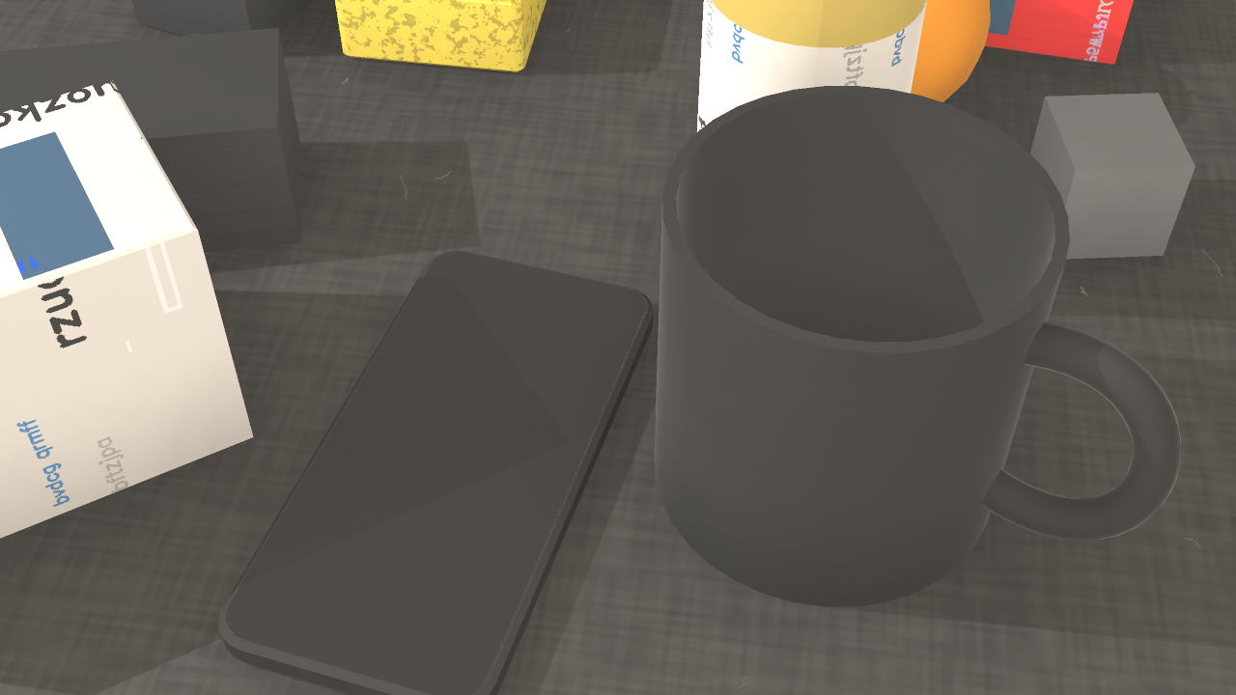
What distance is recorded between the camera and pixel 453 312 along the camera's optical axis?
41.6cm

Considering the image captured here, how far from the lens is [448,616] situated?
0.347 meters

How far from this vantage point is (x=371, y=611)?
348mm

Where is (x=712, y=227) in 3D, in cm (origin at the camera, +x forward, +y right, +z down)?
(36.5, 2.3, -2.9)

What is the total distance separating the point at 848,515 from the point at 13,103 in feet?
0.862

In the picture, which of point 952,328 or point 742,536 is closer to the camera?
point 742,536

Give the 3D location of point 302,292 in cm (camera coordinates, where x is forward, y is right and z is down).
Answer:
(43.3, -9.1, -1.6)

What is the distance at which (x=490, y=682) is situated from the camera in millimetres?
336

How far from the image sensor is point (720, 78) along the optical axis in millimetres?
388

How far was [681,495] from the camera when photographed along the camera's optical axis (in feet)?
1.191

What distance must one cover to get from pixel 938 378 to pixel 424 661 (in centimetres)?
13.2

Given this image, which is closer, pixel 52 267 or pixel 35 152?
pixel 52 267

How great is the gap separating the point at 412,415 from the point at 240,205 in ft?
0.304

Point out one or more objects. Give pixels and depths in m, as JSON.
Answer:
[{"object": "phone", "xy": [442, 484], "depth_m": 0.374}]

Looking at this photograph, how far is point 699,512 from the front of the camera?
1.174ft

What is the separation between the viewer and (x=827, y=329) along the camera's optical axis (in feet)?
1.346

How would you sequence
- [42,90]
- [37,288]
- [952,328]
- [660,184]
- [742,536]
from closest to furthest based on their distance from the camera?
[37,288] → [742,536] → [952,328] → [42,90] → [660,184]

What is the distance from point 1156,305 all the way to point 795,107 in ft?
0.470
